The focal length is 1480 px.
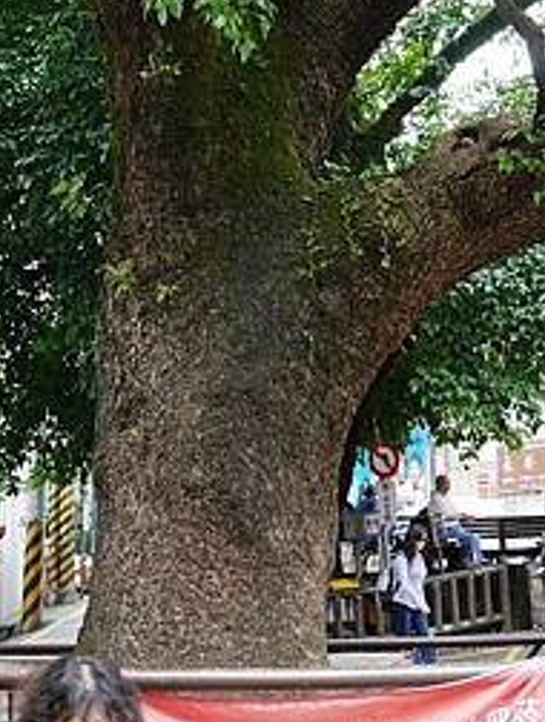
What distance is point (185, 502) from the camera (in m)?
6.65

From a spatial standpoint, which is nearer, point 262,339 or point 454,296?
point 262,339

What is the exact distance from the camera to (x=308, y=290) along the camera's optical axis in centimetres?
700

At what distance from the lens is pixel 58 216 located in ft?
42.0

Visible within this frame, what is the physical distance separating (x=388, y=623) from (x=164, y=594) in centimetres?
1085

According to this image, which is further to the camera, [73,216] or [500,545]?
[500,545]

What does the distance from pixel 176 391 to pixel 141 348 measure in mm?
300

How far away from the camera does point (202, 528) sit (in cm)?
664

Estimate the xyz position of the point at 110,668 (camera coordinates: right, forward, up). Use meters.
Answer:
(-0.37, 3.38, -0.69)

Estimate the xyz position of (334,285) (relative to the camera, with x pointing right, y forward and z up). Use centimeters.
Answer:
(29, 708, 36)

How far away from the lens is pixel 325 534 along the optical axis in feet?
23.2

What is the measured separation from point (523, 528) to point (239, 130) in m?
18.4

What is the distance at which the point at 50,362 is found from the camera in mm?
14646

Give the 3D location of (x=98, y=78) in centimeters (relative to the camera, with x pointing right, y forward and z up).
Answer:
(-152, 1278, 248)

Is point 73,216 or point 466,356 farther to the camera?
point 466,356

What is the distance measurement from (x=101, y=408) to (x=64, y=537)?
1142 inches

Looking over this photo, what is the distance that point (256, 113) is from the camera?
23.6 feet

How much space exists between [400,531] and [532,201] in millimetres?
12304

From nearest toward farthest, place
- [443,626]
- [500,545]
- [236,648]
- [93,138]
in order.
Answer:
[236,648] < [93,138] < [443,626] < [500,545]

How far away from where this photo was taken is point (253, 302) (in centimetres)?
689

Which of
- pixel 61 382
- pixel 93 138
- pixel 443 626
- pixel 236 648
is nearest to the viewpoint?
pixel 236 648

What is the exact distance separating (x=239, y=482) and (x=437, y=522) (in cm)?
1408

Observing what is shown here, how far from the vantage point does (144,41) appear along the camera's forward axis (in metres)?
7.21
